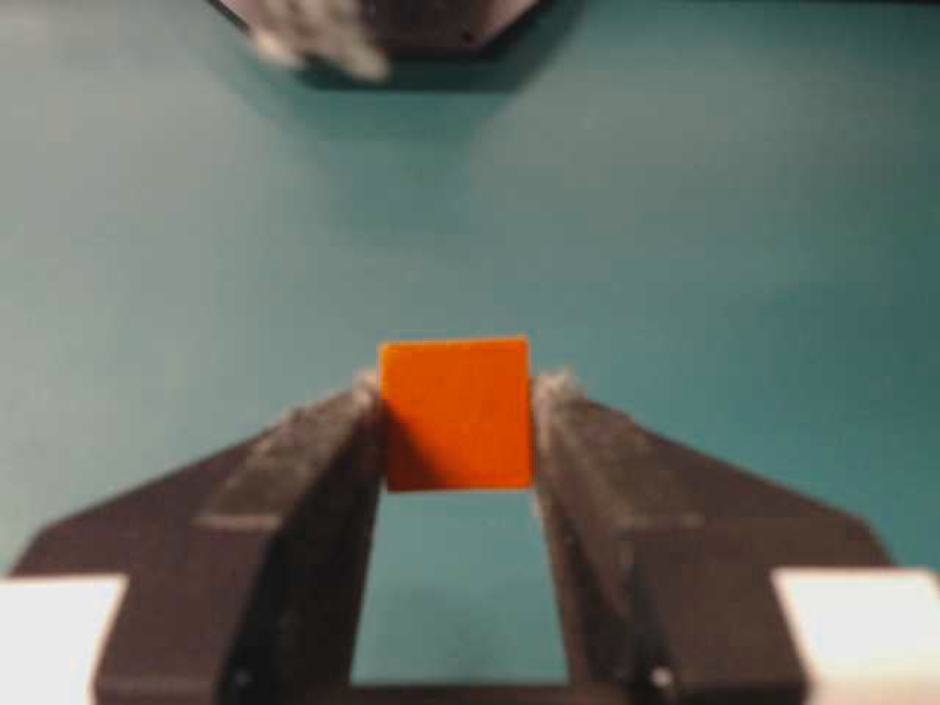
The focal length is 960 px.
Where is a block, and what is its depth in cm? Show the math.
Location: (456, 397)
Endpoints: (454, 340), (460, 490)
Apparent span = sqrt((460 - 454)**2 + (490 - 340)**2) = 150 px
Physical span ~ 2.4 cm
Distance = focal length * physical span / apparent span = 960 * 2.4 / 150 = 15.4 cm
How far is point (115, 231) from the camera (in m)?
0.369
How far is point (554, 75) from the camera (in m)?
0.412
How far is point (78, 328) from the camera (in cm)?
35.5
